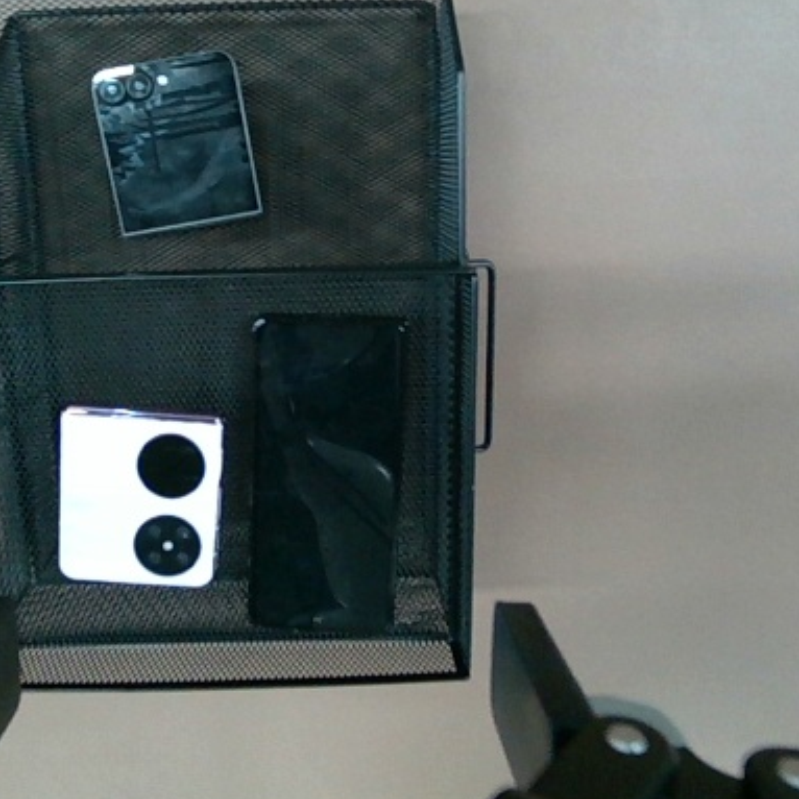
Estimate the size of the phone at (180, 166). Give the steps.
True span ≈ 8.3 cm
Edges: (160, 59), (192, 227)
Span in the image = √((192 − 160)² + (227 − 59)²) = 171 px
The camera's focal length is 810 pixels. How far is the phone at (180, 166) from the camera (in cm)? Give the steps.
Depth = focal length × true span / span in the image = 810 × 8.3 / 171 = 39.3 cm
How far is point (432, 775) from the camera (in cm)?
57.1
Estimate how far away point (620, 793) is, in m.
0.095
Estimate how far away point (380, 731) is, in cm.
56.4
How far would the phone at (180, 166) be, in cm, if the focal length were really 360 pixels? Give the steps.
Depth = focal length × true span / span in the image = 360 × 8.3 / 171 = 17.5 cm
